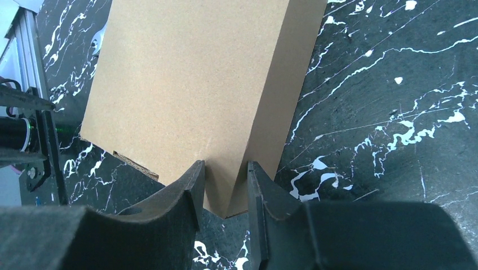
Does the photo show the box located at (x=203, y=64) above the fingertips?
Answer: Yes.
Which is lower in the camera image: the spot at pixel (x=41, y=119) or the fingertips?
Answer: The fingertips are lower in the camera image.
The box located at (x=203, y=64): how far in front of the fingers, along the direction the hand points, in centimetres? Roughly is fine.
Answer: The box located at (x=203, y=64): 6 centimetres.
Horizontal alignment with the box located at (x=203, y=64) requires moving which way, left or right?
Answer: Going by the photo, left.
